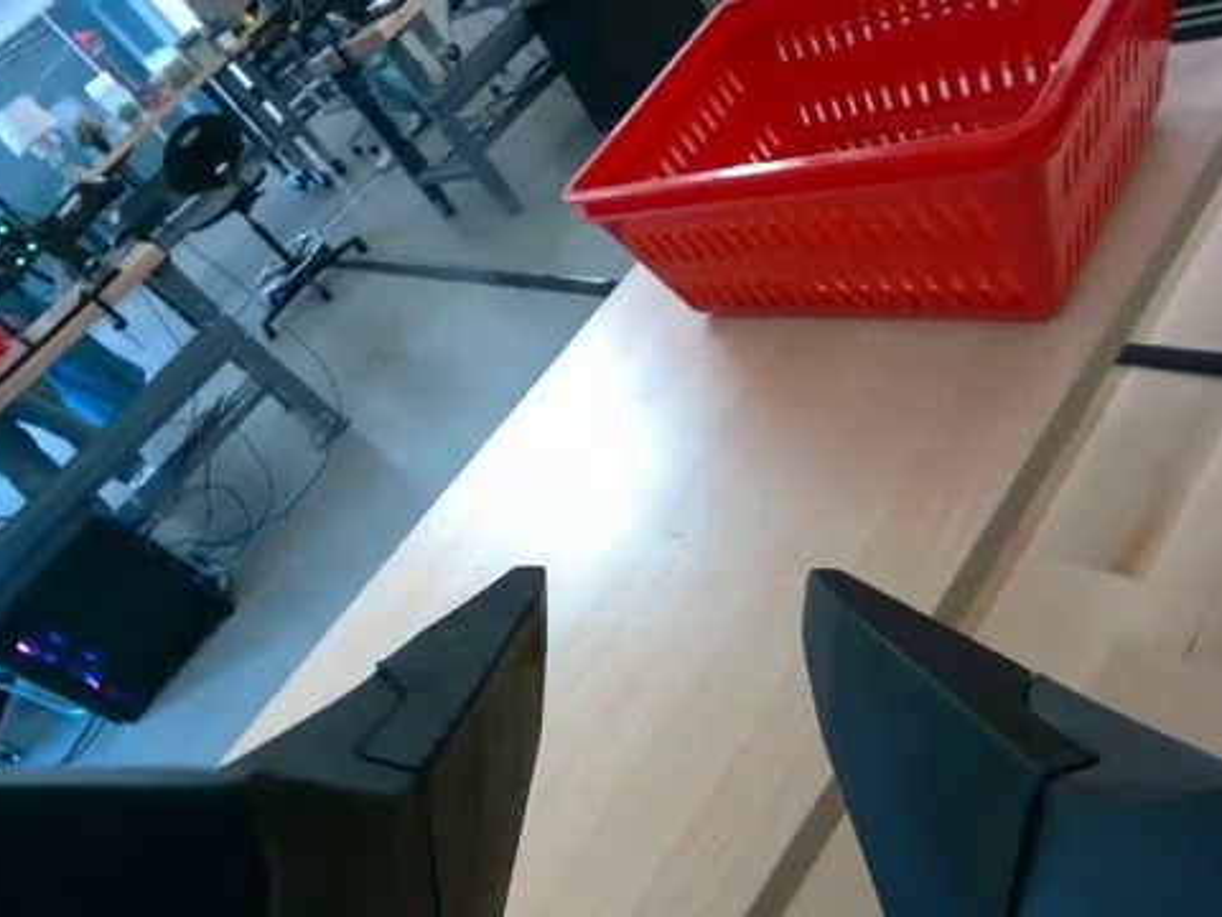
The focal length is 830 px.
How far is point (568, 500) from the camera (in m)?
0.279
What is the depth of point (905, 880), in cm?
7.9
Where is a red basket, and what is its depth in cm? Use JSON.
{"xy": [869, 161], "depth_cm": 19.4}
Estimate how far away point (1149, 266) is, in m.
0.209
